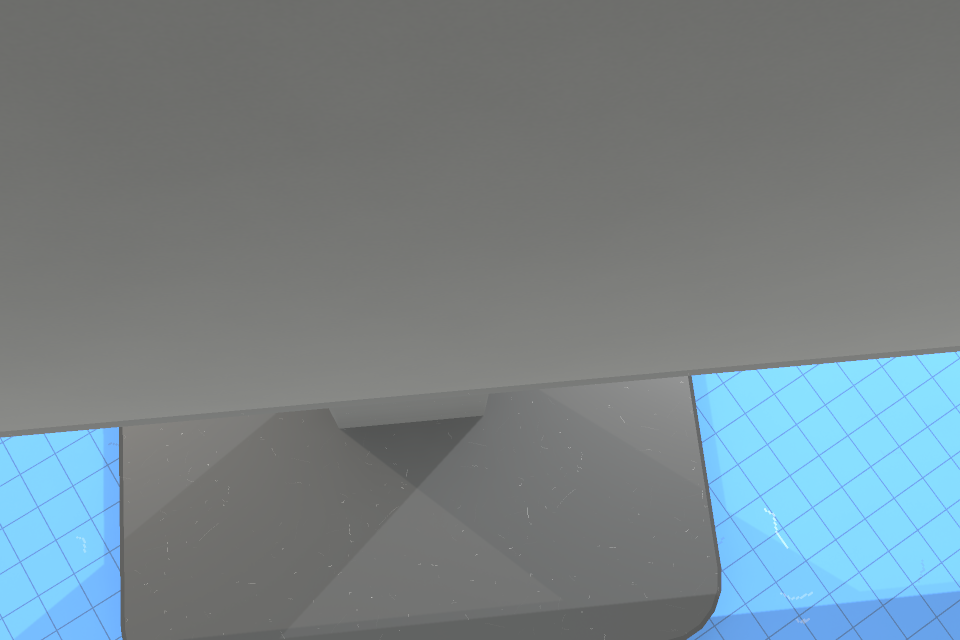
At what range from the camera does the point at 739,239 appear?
7.90 inches

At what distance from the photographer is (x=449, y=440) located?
0.41 m

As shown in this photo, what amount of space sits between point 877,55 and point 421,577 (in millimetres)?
295

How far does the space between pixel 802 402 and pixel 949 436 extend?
0.194 ft

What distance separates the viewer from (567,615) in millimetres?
390

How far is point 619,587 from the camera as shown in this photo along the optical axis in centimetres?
39.3

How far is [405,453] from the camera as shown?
403mm

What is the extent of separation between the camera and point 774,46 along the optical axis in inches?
5.12

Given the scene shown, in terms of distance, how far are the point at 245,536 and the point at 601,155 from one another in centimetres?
27.8

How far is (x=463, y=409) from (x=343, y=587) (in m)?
0.08

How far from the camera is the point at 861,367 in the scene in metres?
0.43

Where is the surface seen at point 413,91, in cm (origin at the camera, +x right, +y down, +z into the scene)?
(-0.8, -2.8, 13.2)

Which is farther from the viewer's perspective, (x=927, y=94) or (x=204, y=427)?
(x=204, y=427)

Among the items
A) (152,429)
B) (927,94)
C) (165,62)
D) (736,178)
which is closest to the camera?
(165,62)

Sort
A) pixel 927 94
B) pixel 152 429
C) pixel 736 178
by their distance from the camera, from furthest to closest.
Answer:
pixel 152 429
pixel 736 178
pixel 927 94

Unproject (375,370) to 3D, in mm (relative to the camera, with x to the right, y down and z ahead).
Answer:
(-27, 13, 274)

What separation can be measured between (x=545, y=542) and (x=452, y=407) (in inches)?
2.44

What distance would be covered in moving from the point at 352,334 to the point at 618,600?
0.20m

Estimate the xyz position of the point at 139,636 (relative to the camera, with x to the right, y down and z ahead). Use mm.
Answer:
(-121, 113, 382)

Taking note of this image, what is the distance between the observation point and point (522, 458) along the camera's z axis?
0.40m

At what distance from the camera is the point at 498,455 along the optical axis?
40.4cm

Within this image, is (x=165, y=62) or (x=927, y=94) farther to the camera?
(x=927, y=94)

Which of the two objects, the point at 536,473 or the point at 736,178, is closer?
the point at 736,178
